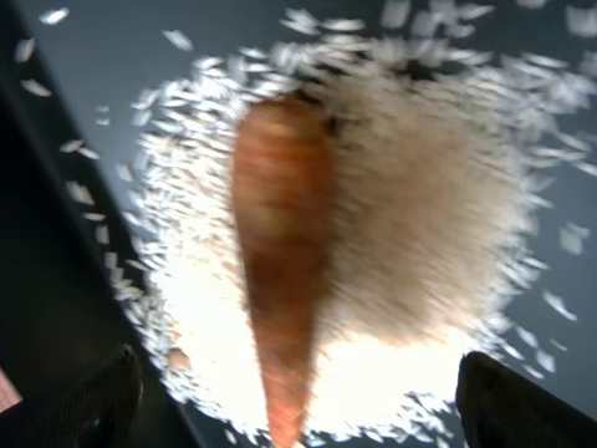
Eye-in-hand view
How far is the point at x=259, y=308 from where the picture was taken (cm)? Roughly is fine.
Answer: 11
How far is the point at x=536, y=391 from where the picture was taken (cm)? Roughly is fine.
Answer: 7
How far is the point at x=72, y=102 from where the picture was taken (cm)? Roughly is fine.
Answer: 12
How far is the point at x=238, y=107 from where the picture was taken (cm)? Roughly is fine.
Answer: 11
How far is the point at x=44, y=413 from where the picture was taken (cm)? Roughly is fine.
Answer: 6
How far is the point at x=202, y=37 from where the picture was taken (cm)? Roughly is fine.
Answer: 11
